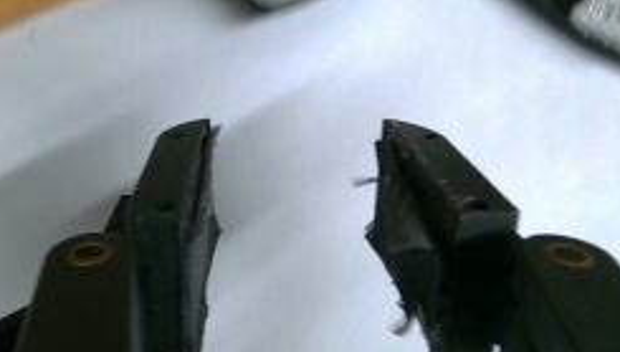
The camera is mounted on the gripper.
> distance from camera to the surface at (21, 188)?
13.3 cm
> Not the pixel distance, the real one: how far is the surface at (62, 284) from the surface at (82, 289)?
0.3 cm
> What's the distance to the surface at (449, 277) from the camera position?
8.1 cm
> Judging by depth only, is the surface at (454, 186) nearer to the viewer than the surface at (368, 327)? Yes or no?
Yes
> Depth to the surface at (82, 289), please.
6.3 cm
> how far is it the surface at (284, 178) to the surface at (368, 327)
4.7 cm
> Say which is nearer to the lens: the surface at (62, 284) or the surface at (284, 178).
The surface at (62, 284)
